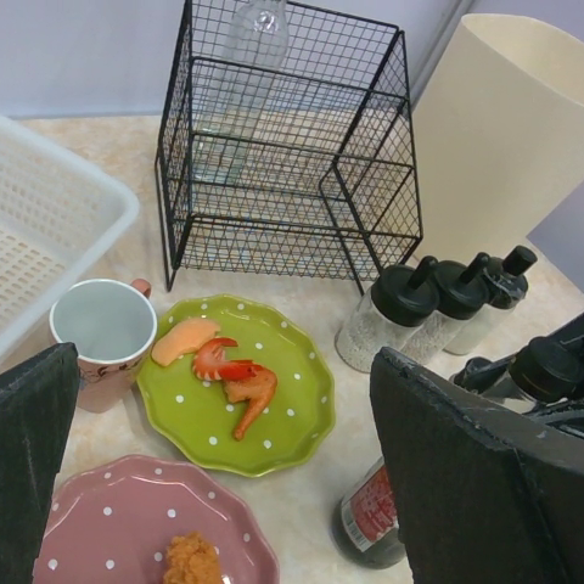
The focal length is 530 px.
<question>If the mug slides right in the image, does the sideways gap between it and the bottle at pixel [398, 303] get smaller?</question>
<answer>yes</answer>
<question>If the bottle at pixel [398, 303] and the mug exchange spots in this image, where does the mug sit relative to the bottle at pixel [398, 303], right or left?</question>
<answer>right</answer>
<question>A vertical line starts at the photo's centre and slides sideways. To cross the green plate at pixel [190, 414] before reaching a side edge, which way should it slide, right or left?</question>
<answer>left</answer>
<question>Would pulling the pink plate at pixel [144, 499] to the right bring it closer to the centre of the photo?</question>
<answer>yes</answer>
